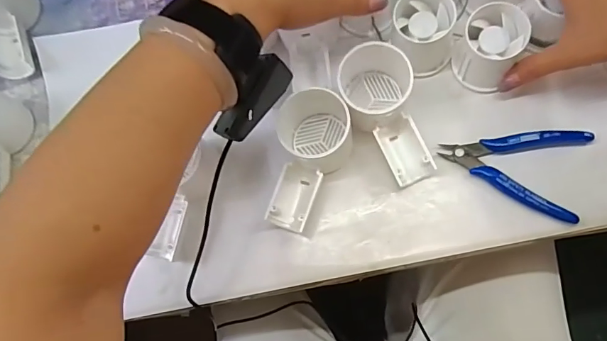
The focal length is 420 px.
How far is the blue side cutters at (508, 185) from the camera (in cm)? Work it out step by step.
Endpoints: (438, 146), (579, 221)
Actual size ~ 13.7 cm
Size in the image = sqrt((579 - 438)**2 + (221 - 146)**2) = 160 px
Distance from the camera = focal length * actual size / size in the image = 420 * 13.7 / 160 = 36.0 cm
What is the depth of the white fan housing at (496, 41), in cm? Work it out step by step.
Endpoints: (513, 3), (469, 90)
Actual size ~ 8.3 cm
Size in the image = sqrt((513 - 469)**2 + (90 - 3)**2) = 97 px
Distance from the camera = focal length * actual size / size in the image = 420 * 8.3 / 97 = 35.9 cm
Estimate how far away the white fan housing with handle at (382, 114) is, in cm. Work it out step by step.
Endpoints: (359, 44), (421, 180)
Actual size ~ 12.9 cm
Size in the image = sqrt((421 - 359)**2 + (180 - 44)**2) = 149 px
Distance from the camera = focal length * actual size / size in the image = 420 * 12.9 / 149 = 36.4 cm
